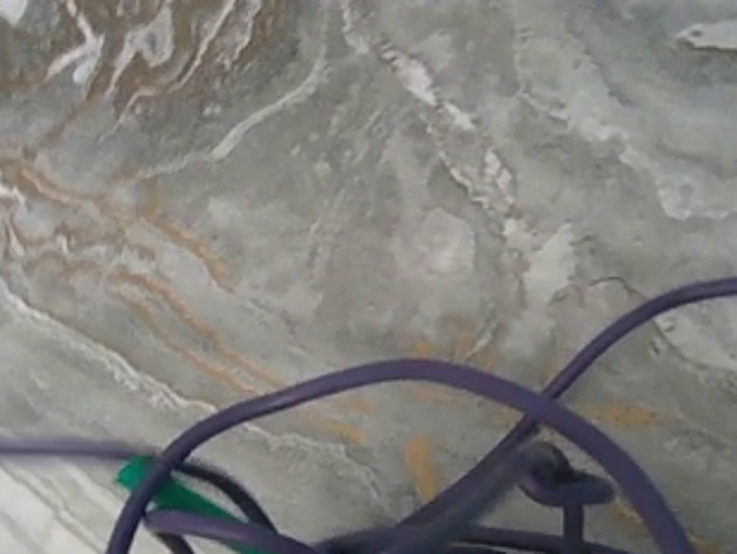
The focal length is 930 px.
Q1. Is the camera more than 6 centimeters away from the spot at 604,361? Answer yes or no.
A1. Yes

